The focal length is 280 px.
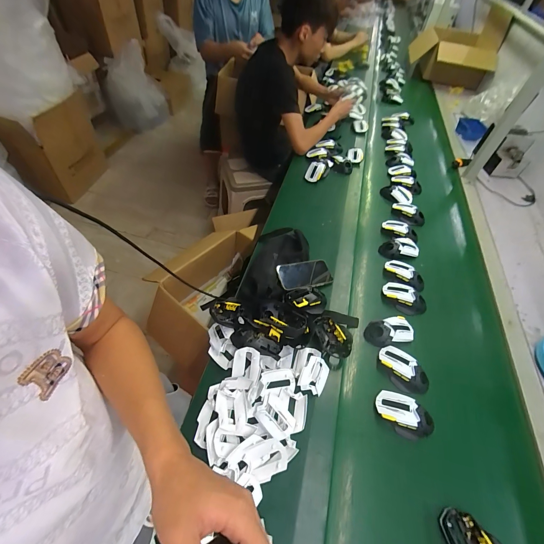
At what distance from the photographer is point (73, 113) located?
62.51 inches

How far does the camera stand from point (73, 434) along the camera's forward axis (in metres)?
0.269

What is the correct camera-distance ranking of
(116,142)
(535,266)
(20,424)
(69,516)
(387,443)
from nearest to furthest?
(20,424), (69,516), (387,443), (535,266), (116,142)

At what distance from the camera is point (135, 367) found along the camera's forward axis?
0.336 meters

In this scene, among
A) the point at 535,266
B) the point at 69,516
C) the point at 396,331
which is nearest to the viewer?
the point at 69,516

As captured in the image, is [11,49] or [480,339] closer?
[480,339]

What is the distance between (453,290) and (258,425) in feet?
2.097

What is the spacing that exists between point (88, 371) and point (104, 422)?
63 mm

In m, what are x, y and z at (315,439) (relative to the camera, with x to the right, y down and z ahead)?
(0.086, 0.330, 0.555)

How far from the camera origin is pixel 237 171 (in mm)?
1486

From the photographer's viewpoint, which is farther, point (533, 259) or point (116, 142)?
point (116, 142)

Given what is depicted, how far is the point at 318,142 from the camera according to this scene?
3.924 ft

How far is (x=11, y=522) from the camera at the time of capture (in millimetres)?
229

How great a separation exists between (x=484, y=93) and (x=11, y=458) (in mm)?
1974

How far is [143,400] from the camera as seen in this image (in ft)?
1.006

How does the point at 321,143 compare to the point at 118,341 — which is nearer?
the point at 118,341

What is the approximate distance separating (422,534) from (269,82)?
147.7cm

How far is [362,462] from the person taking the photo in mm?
542

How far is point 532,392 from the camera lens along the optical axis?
0.636 metres

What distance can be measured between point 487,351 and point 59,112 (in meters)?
2.143

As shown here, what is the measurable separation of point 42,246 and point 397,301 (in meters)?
0.746

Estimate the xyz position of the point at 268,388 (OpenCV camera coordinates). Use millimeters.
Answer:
(-8, 248, 601)

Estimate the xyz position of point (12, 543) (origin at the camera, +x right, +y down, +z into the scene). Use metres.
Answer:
(-0.216, 0.226, 0.234)
